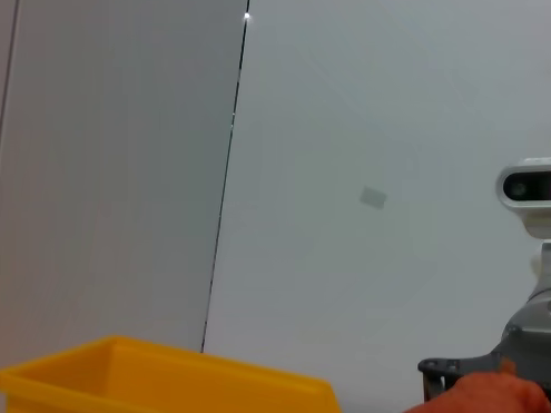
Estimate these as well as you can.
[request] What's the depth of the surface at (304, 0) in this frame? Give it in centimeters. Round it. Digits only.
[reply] 88
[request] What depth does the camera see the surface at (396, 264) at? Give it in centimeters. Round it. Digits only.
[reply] 84
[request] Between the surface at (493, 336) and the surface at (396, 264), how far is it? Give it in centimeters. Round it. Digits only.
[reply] 14
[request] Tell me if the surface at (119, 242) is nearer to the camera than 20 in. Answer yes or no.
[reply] No.
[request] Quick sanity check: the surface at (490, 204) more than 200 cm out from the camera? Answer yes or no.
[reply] No.
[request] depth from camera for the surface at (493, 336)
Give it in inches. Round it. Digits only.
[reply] 32
